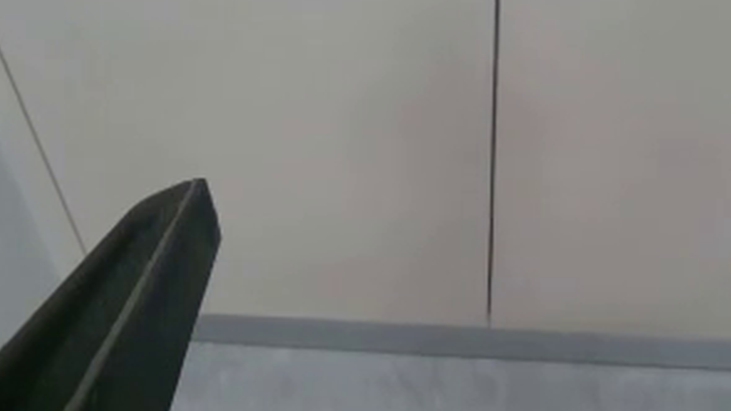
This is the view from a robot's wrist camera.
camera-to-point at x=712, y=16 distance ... 57 centimeters.
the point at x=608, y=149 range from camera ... 66 centimeters.
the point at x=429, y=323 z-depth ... 85 centimeters.
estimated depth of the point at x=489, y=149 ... 68 centimeters.
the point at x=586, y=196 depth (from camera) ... 70 centimeters.
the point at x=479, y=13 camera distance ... 60 centimeters.
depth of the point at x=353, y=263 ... 80 centimeters.
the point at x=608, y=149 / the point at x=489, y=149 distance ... 10 centimeters.
